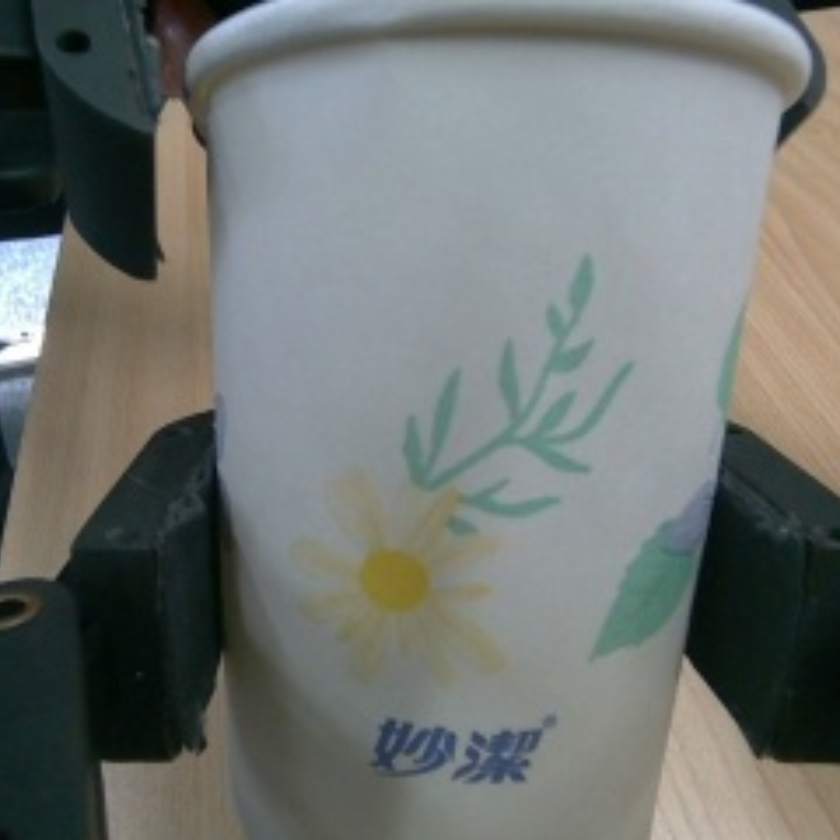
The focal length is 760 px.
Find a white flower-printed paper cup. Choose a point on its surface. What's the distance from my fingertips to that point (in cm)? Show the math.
Where the fingertips would meet: at (435, 477), depth ≈ 11.2 cm
White flower-printed paper cup: at (477, 435), depth ≈ 6.6 cm
Forward = object depth - fingertip depth = 6.6 - 11.2 = -4.6 cm
Right of the fingertips ≈ 0.0 cm
Down from the fingertips ≈ -0.7 cm
Total distance = sqrt(forward^2 + right^2 + down^2) = sqrt((-4.6)^2 + 0.0^2 + (-0.7)^2) = 4.7 cm
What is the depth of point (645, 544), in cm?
7.2
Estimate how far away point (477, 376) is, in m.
0.064
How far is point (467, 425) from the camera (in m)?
0.065
